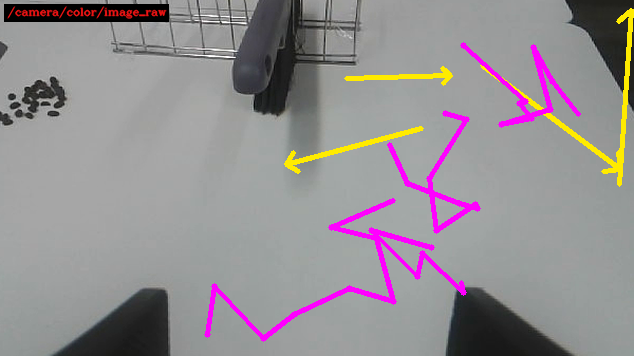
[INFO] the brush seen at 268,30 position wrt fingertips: left by 2.6 cm, up by 3.7 cm and forward by 37.0 cm
